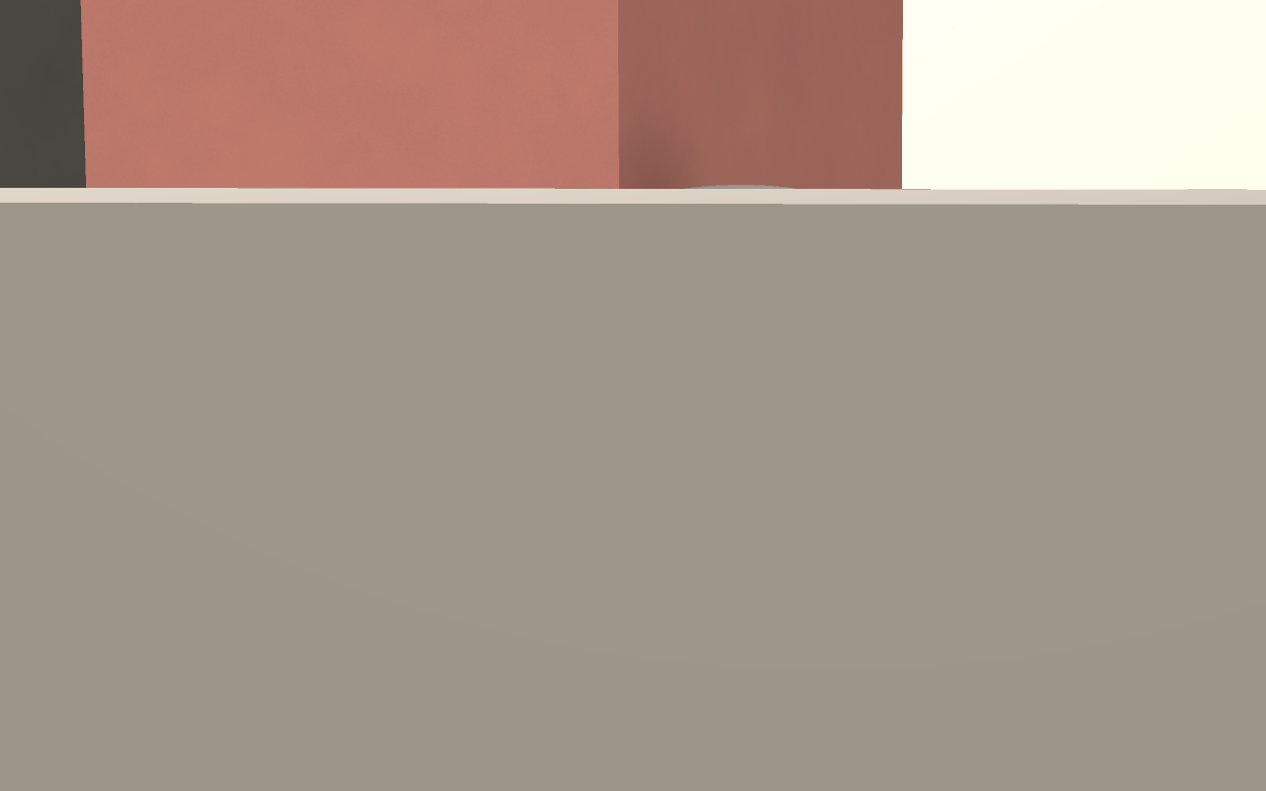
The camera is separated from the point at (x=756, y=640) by 1.2 m.
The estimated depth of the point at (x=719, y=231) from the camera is 1.2 m.
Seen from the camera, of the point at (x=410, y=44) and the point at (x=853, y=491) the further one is the point at (x=410, y=44).
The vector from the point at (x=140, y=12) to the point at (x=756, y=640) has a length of 0.6 m.
